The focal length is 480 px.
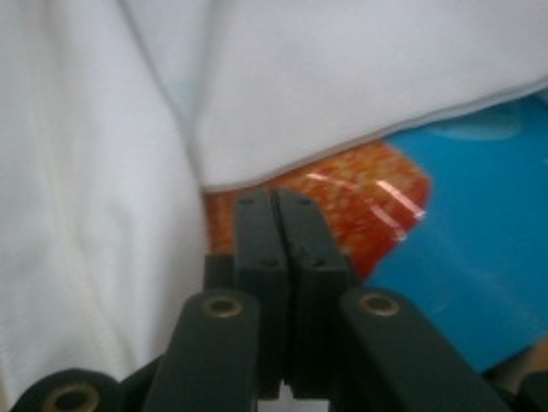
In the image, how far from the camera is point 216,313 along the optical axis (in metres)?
0.069

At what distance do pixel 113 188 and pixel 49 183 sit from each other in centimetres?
3.1

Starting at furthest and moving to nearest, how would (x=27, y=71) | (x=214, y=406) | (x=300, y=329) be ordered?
(x=27, y=71) → (x=300, y=329) → (x=214, y=406)

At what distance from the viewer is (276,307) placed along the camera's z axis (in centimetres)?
7.9

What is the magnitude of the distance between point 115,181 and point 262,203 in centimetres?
6.0

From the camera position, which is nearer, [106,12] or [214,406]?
[214,406]

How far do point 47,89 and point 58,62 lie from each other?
11mm

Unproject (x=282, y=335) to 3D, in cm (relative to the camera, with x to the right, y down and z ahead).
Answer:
(0.1, 2.1, 7.9)

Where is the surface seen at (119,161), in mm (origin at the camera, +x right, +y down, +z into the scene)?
(-48, -14, 145)

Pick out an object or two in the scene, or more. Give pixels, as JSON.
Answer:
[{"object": "blue-and-orange printed packet", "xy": [467, 250]}]

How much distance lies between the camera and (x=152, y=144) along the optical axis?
5.91 inches

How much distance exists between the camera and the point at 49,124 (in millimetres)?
160

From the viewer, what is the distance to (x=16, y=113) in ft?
0.512

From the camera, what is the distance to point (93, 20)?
16.3 centimetres

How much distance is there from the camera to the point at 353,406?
2.72 inches

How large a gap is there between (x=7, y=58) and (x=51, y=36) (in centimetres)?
1.8

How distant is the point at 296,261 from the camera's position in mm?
82

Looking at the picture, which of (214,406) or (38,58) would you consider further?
(38,58)
